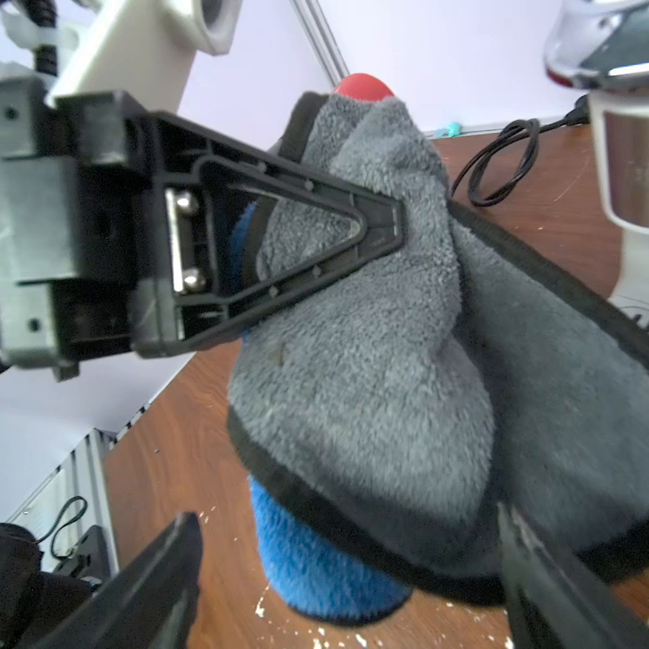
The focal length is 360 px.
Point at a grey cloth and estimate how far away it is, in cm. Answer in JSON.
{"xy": [438, 395], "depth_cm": 9.7}
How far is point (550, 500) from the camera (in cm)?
10.5
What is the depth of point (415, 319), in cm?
10.7
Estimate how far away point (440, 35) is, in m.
0.521
